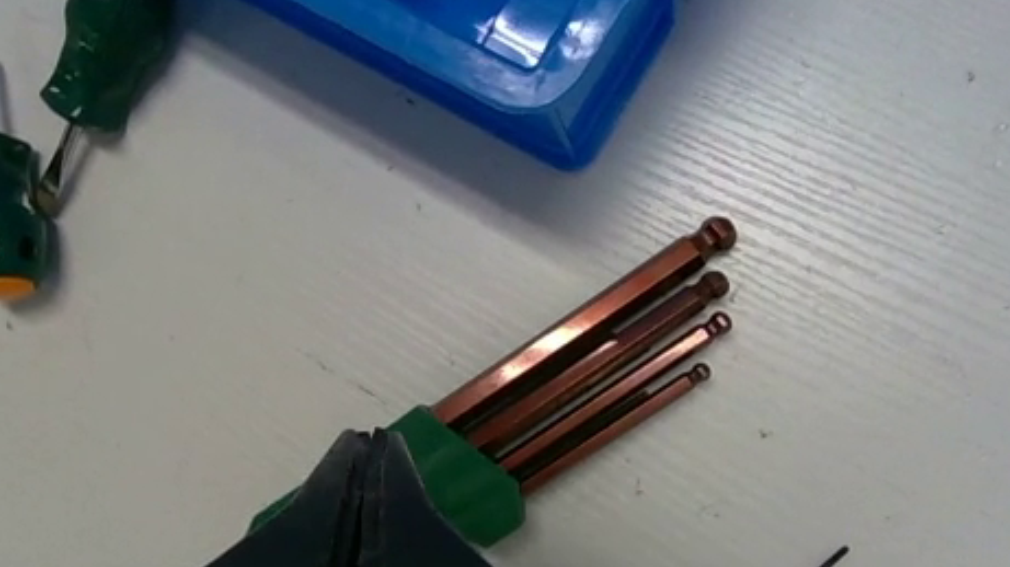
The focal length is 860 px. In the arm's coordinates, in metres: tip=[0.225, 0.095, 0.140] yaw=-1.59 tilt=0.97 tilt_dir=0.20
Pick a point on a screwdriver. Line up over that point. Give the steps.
Screwdriver: at (117, 42)
Going straight down, the gripper lands at: (502, 430)
Gap right in the image ≈ -0.132 m
Gap up in the image ≈ 0.130 m
Image right, in the arm's axes = (cos(yaw), sin(yaw)) = (cos(-1.59), sin(-1.59)) = (-0.019, -1.000)
Image up, in the arm's axes = (-sin(yaw), cos(yaw)) = (1.000, -0.019)
Move = gap right × image right + gap up × image up = -0.132 × (-0.019, -1.000) + 0.130 × (1.000, -0.019) = (0.133, 0.130) m
New position = tip + move = (0.225, 0.095) + (0.133, 0.130) = (0.358, 0.225) m
Length of the move = √(0.133² + 0.130²) = 0.186 m
Already lined up (within 0.02 m)? 0.186 ≥ 0.02, so no
